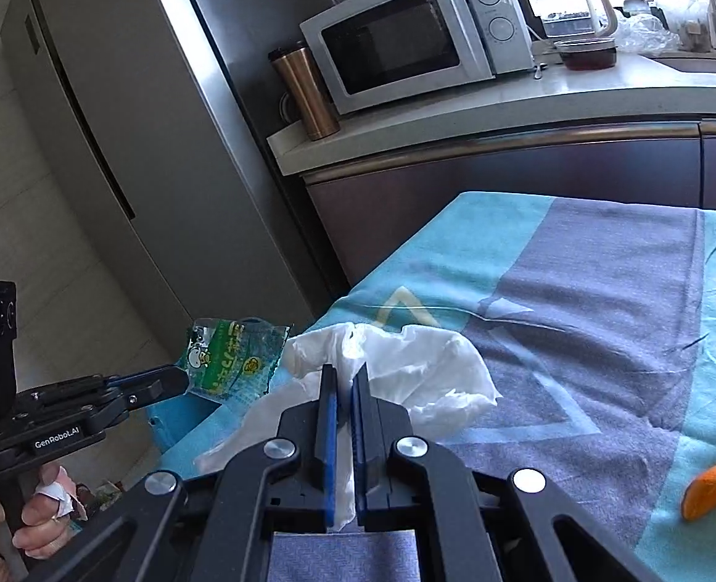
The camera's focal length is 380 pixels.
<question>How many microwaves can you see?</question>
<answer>One</answer>
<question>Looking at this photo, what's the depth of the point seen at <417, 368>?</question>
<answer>141 millimeters</answer>
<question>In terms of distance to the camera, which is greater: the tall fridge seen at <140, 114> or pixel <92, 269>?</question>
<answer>pixel <92, 269></answer>
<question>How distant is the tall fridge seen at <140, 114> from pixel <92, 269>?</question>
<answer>818 millimeters</answer>
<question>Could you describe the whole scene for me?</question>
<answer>A black two-jawed gripper is pinching a crumpled white sheet over a table covered with a blue and purple cloth. Another black gripper is held by a hand at the left, next to a clear and green plastic wrapper. Behind the table are a tall grey fridge and a curved counter with a microwave and a copper-coloured tumbler on it.</answer>
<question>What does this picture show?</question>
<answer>It shows a kitchen where a gripper is holding some crumpled white material above a cloth-covered table.</answer>
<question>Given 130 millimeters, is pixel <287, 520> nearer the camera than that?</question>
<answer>yes</answer>
